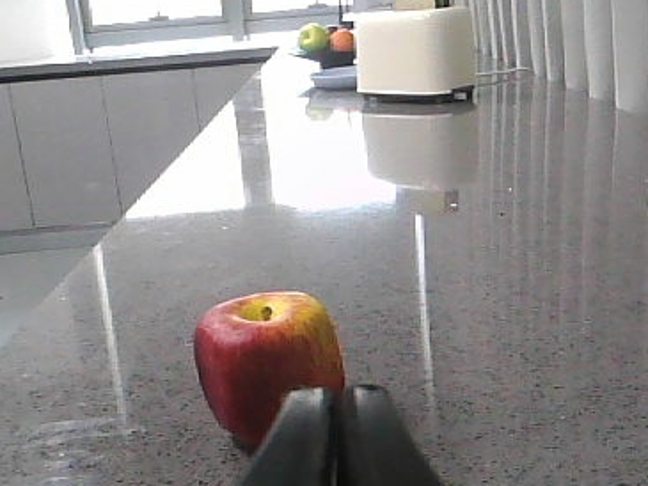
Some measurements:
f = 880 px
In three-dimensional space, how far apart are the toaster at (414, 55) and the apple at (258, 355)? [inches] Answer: 51.4 inches
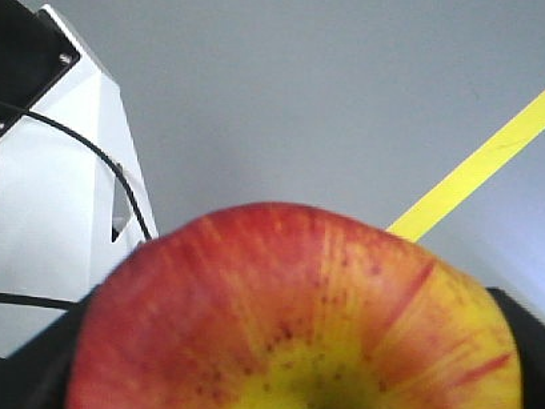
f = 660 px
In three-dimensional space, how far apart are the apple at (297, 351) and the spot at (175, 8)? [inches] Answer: 65.0 inches
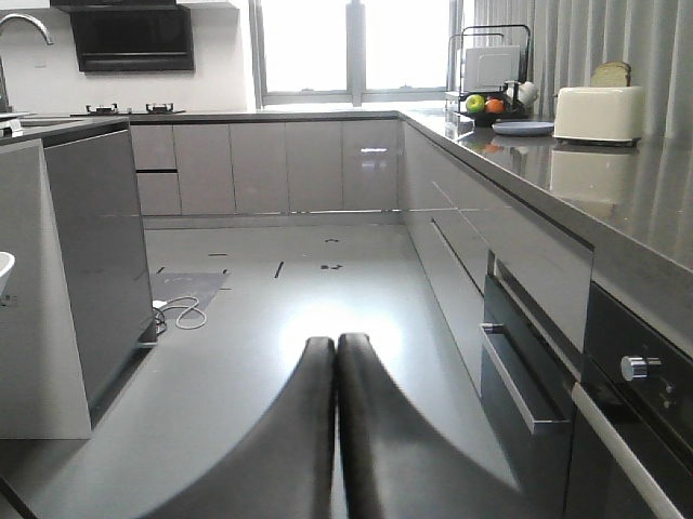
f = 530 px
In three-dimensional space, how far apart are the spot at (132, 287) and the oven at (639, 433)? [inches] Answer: 68.8 inches
